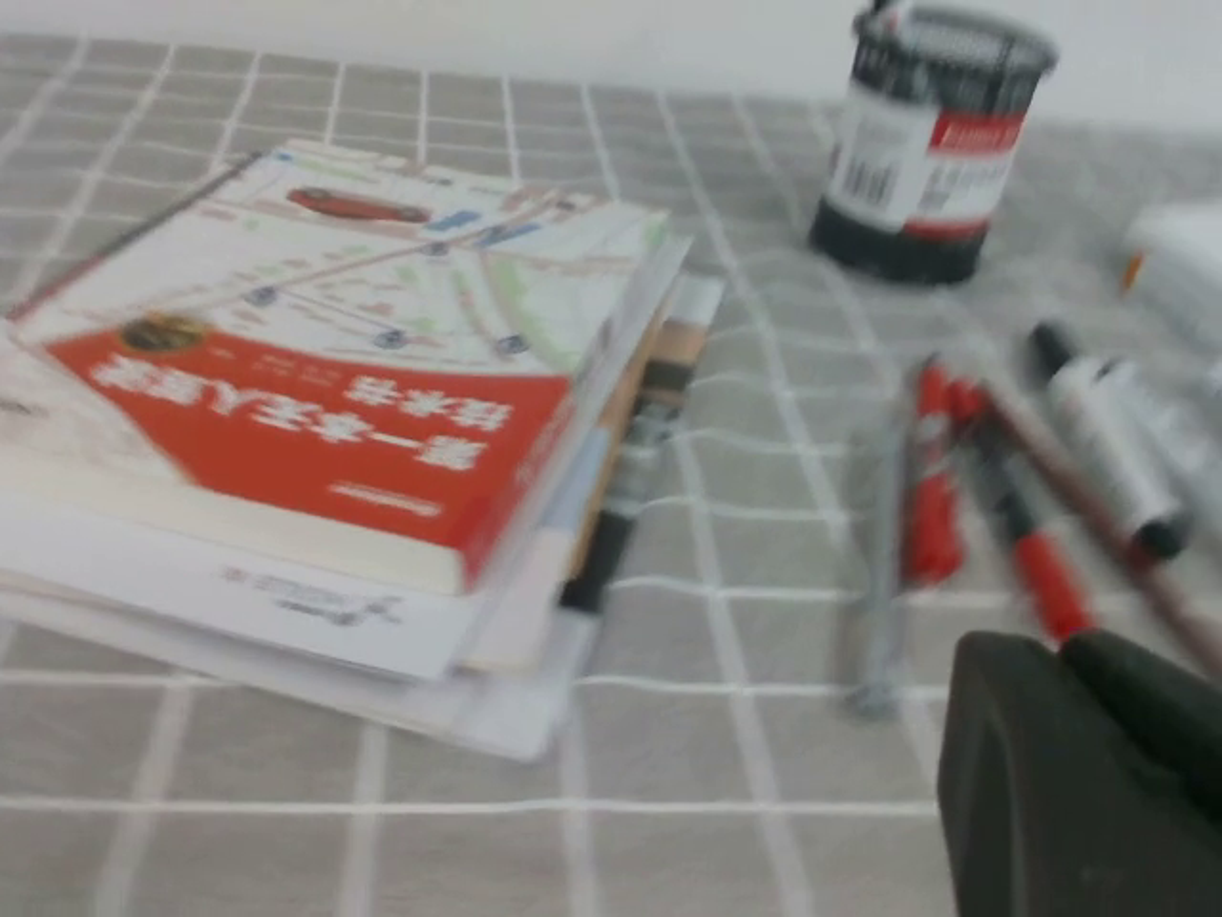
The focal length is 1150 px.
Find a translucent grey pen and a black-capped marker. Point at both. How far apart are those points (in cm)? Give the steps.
Translucent grey pen: pixel (875, 696), depth ~ 31.8 cm
Black-capped marker: pixel (1131, 478), depth ~ 39.8 cm
Offset across the image ~ 12.1 cm
Depth offset = 39.8 - 31.8 = 8.0 cm
Straight-line distance = sqrt(offset across the image**2 + depth offset**2) = sqrt(12.1**2 + 8.0**2) = 14.5 cm
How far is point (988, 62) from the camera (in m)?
0.488
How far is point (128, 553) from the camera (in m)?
0.304
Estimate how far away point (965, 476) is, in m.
0.412
